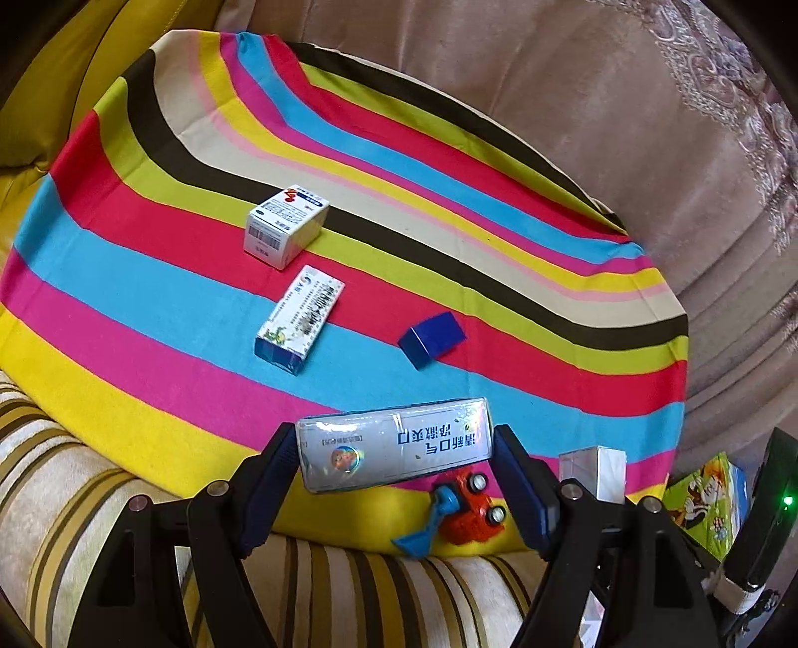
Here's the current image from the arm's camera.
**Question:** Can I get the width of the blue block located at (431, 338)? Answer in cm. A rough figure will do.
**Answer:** 3 centimeters

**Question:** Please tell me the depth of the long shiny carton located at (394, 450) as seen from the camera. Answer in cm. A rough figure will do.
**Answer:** 10 centimeters

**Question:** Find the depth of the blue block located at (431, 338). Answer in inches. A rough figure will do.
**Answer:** 9 inches

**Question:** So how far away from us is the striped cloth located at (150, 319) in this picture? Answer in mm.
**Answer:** 162 millimeters

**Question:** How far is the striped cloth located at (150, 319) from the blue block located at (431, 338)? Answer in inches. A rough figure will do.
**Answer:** 8 inches

